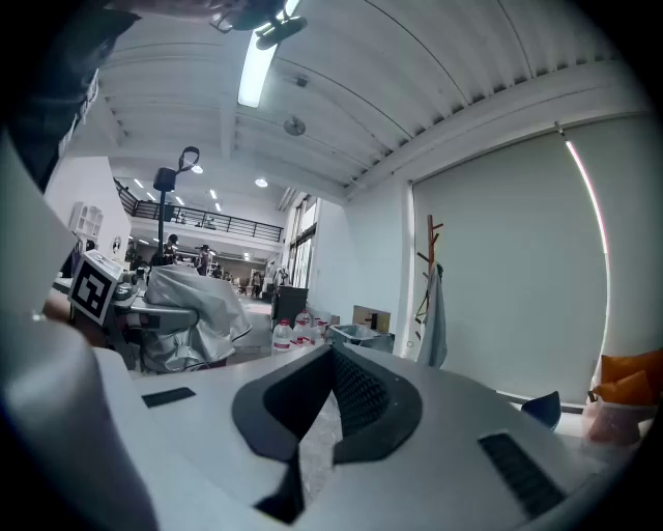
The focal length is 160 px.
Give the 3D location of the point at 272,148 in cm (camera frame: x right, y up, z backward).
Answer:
(-80.2, 158.9, -176.9)

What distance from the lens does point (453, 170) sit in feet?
4.106

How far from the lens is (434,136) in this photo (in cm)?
115.6

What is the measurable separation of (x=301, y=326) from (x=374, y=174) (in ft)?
7.478

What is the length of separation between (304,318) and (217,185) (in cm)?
555.4

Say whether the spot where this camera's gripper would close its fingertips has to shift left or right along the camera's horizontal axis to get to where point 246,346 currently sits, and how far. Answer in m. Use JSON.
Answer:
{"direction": "left", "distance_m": 1.159}

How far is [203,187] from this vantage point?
4.231 metres

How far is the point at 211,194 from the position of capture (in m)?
4.575

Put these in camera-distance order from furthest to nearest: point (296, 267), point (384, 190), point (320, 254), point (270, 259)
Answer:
point (270, 259) > point (296, 267) > point (320, 254) > point (384, 190)

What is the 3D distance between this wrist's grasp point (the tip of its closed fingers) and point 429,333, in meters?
0.709

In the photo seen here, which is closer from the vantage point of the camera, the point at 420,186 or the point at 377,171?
the point at 420,186

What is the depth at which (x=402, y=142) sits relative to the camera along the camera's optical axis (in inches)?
58.17

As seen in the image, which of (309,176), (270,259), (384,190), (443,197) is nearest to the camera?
(443,197)

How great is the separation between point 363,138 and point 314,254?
2.535m

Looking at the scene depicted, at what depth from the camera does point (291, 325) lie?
251.4 centimetres

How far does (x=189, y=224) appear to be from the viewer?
5056 millimetres

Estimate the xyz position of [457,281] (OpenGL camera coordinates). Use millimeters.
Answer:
(1118, -141, -1179)

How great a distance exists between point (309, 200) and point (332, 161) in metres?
3.904

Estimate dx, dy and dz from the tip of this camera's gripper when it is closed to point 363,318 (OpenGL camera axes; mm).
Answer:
(389, -601, -1748)

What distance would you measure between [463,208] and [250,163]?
2.649 metres

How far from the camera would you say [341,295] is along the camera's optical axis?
2.386 m

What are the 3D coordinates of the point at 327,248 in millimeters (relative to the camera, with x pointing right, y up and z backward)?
(-81, 340, -3050)

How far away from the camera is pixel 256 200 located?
5862 millimetres

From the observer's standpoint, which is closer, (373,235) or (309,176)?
(373,235)

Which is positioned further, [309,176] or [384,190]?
[309,176]

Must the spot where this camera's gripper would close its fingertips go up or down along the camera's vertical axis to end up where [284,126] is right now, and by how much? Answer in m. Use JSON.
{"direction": "up", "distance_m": 1.271}

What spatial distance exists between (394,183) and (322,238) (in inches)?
75.89
